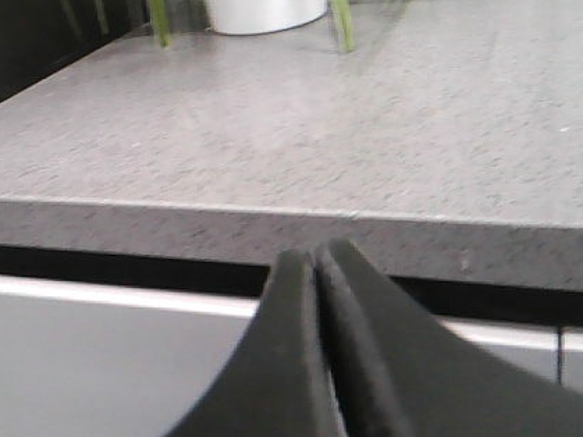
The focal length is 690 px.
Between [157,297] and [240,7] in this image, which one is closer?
[157,297]

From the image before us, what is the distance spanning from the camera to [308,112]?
1.691 ft

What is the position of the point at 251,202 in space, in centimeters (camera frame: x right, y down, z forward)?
(-2.3, -0.9, 39.6)

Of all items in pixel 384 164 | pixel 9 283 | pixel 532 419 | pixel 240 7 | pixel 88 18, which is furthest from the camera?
pixel 88 18

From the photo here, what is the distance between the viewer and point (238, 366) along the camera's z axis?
79mm

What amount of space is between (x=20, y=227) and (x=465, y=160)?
291 mm

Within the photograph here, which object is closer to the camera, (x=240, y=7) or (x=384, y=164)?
(x=384, y=164)

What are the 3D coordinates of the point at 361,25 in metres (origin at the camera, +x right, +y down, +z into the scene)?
(0.074, -0.203, 0.708)

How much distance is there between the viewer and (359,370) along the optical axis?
81 millimetres

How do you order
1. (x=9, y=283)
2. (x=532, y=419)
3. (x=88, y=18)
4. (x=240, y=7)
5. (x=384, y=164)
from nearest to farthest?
(x=532, y=419) → (x=384, y=164) → (x=9, y=283) → (x=240, y=7) → (x=88, y=18)

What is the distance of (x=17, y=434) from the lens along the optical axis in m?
0.562

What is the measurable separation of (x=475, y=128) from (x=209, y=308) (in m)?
0.207

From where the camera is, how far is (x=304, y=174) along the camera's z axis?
420 mm

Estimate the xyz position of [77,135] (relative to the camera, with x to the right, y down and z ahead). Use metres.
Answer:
(-0.173, -0.066, 0.539)

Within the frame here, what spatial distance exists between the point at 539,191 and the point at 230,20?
0.461 m

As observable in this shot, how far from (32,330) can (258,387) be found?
47.1cm

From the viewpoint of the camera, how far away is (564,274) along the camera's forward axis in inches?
14.09

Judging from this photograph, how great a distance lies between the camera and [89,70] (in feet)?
2.301

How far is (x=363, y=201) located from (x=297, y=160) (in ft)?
0.243

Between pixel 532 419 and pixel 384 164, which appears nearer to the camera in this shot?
pixel 532 419

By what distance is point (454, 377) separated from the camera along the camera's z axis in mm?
71

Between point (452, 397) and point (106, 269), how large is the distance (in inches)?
16.89

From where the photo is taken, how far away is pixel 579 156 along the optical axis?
393 millimetres
